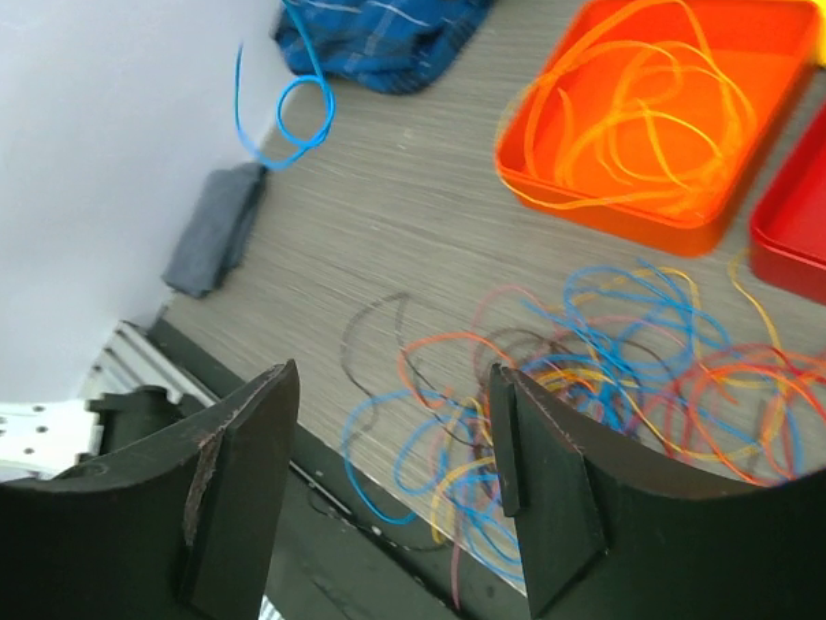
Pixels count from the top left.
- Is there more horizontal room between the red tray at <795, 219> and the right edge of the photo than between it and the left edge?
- no
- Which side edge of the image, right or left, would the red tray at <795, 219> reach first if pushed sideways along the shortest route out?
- right
